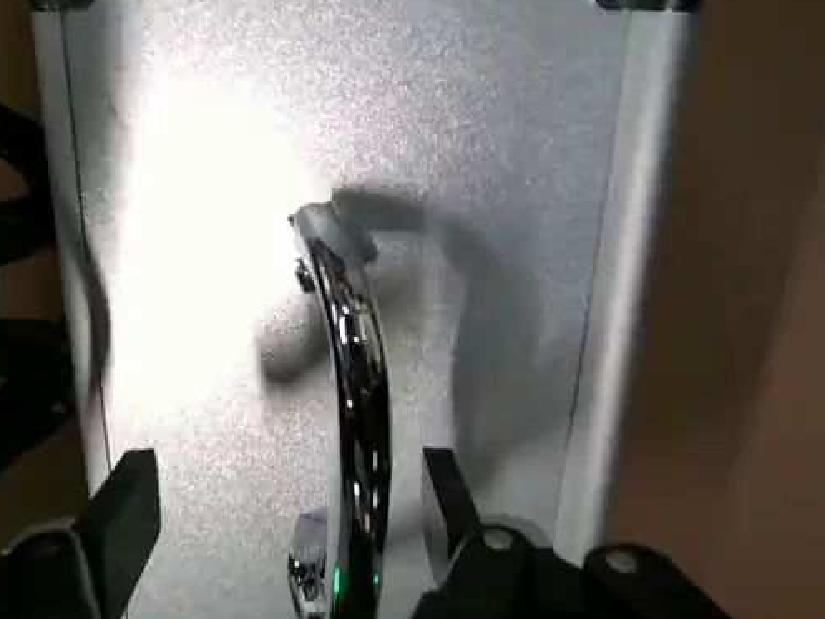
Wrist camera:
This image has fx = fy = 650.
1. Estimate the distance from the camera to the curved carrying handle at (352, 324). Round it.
0.14 m
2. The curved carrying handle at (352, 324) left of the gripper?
nope
